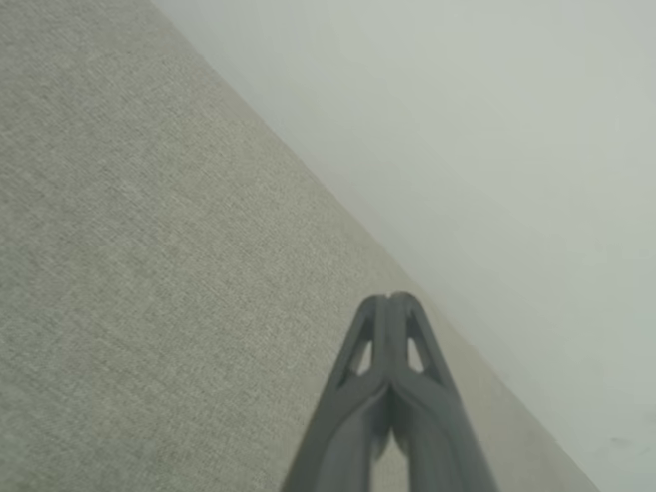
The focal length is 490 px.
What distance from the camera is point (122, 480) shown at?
170 millimetres

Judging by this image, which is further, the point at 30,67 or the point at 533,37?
the point at 533,37

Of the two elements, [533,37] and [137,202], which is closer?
[137,202]

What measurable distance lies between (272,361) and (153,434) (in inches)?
2.78

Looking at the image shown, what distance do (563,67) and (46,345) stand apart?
0.534 metres

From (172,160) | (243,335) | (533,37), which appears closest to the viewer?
(243,335)

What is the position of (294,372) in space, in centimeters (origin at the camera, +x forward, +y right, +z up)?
(25.1, -1.6, -6.4)

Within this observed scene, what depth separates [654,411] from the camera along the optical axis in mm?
733

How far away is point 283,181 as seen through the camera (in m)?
0.357

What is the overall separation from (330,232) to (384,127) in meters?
0.264

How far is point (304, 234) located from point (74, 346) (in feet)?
0.564

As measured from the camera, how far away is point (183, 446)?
7.50 inches

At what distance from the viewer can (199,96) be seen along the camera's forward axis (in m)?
0.342

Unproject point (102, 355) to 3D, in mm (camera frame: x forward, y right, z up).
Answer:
(190, -80, -40)

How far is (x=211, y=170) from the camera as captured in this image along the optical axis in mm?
300

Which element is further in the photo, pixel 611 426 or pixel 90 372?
pixel 611 426

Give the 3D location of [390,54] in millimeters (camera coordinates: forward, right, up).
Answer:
(544, 70, 210)

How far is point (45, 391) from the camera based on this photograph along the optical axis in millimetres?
170

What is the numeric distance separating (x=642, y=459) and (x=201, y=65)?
37.06 inches

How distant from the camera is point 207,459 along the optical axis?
19.4 cm

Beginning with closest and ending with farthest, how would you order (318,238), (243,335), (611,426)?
1. (243,335)
2. (318,238)
3. (611,426)

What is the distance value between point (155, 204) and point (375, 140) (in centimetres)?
38.6

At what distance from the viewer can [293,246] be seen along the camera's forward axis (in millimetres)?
316
